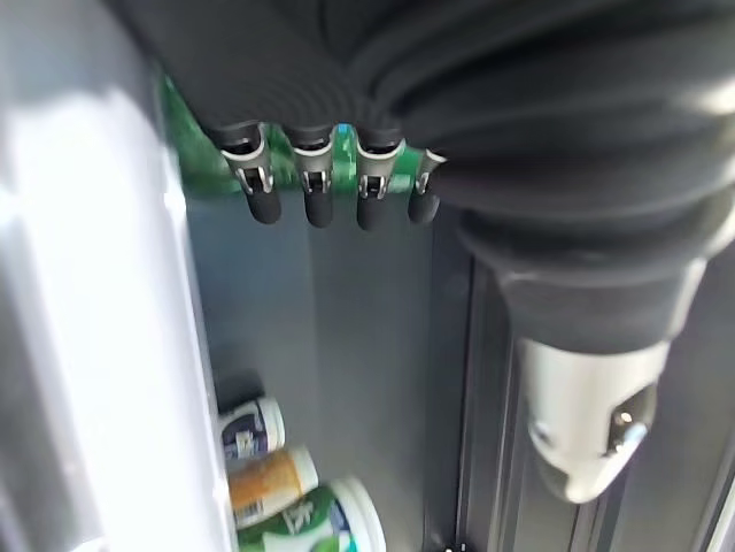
the surface at (54, 173) distance from the surface at (652, 442) = 42.0cm
the surface at (25, 491) camera distance = 8.9cm
the surface at (296, 395) or the surface at (503, 498) nearer camera = the surface at (296, 395)
the surface at (652, 442) depth from viewpoint = 31.2cm
distance between the surface at (332, 44) and the surface at (25, 491) = 12.5cm
